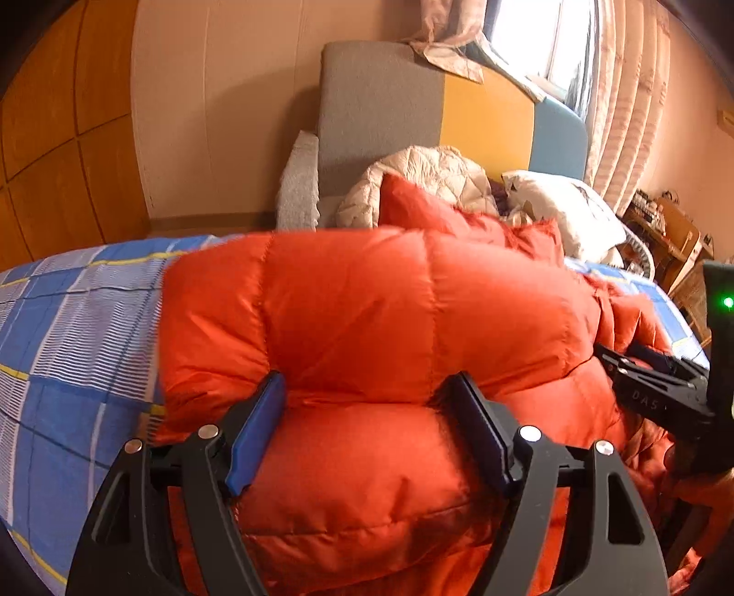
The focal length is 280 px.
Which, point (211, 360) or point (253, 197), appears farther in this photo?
point (253, 197)

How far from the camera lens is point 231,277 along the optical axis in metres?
0.12

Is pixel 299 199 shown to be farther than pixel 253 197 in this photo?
No

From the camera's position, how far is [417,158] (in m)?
0.61

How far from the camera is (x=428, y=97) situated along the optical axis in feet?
2.21

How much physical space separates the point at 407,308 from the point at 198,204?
137.6 centimetres

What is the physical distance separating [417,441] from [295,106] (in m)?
1.19

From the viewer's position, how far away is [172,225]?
1144 millimetres

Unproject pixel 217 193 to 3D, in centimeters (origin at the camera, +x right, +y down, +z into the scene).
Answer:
(-68.1, -52.0, 108.7)

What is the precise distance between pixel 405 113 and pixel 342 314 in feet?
2.74

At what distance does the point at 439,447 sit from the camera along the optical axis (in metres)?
0.09

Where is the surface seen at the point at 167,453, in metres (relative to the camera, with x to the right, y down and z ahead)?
(-0.062, 0.046, 0.063)

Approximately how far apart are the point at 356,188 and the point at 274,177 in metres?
0.70

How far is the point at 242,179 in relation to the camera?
105.9 cm

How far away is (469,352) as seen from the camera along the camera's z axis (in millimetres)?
112

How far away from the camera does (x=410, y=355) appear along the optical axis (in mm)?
111

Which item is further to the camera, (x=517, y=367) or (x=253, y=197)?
(x=253, y=197)
